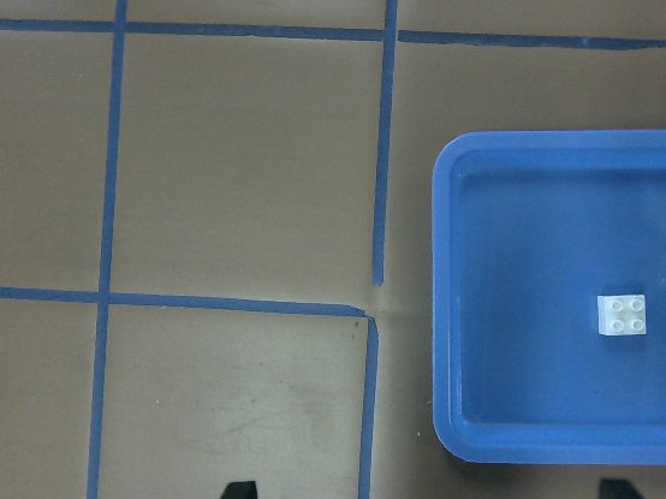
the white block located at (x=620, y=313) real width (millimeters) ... 36
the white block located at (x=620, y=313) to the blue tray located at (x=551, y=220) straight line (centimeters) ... 10
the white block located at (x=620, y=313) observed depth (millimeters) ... 453
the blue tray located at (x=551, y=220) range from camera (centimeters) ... 48
